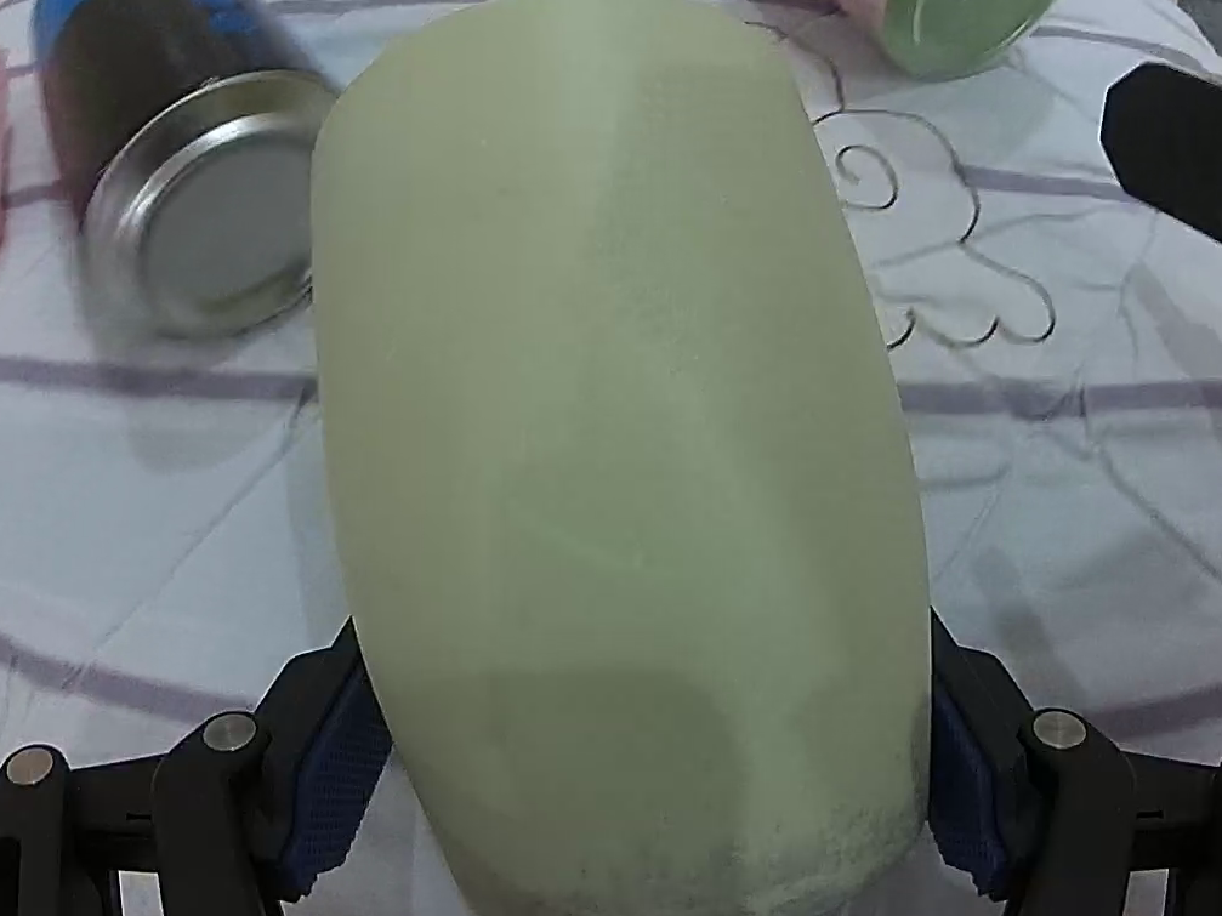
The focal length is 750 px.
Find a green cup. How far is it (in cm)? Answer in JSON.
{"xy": [618, 462], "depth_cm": 6.5}
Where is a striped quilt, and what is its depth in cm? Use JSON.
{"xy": [1079, 499], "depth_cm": 12.9}
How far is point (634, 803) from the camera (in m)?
0.060
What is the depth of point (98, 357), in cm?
14.4
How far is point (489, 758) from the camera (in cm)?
6.4
